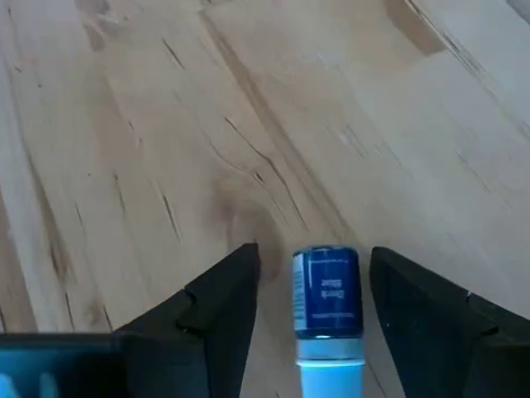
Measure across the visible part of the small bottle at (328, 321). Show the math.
Actual size ≈ 1.7 cm
Opposite edges: (294, 324), (361, 320)
Size in the image = √((361 − 294)² + (324 − 320)²) = 67 px
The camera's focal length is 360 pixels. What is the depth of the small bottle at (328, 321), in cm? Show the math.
Depth = focal length × actual size ÷ size in the image = 360 × 1.7 ÷ 67 = 9.1 cm
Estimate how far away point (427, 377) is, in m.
0.074
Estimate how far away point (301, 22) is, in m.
0.142
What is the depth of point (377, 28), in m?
0.143
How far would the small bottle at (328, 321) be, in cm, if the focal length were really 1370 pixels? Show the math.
Depth = focal length × actual size ÷ size in the image = 1370 × 1.7 ÷ 67 = 34.8 cm
